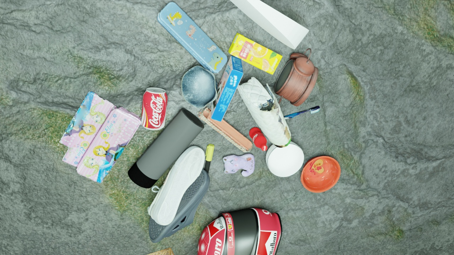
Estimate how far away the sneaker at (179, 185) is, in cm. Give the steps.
Edges: (200, 147), (156, 222)
Real span across the view: about 25.3 cm
Span in the image = sqrt((200 - 156)^2 + (222 - 147)^2) = 87 px
Focal length: about 330 px
Depth = focal length * real span / span in the image = 330 * 25.3 / 87 = 96.0 cm
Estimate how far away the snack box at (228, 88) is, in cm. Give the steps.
Edges: (239, 58), (214, 120)
Real span across the view: about 17.5 cm
Span in the image = sqrt((239 - 214)^2 + (120 - 58)^2) = 67 px
Depth = focal length * real span / span in the image = 330 * 17.5 / 67 = 86.2 cm
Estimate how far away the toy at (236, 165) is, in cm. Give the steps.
Edges: (224, 165), (254, 165)
Real span across the view: about 9.3 cm
Span in the image = 254 - 224 = 30 px
Depth = focal length * real span / span in the image = 330 * 9.3 / 30 = 102.3 cm
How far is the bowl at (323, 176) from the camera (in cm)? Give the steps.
Edges: (301, 174), (340, 174)
Real span across the view: about 12.6 cm
Span in the image = 340 - 301 = 39 px
Depth = focal length * real span / span in the image = 330 * 12.6 / 39 = 106.6 cm
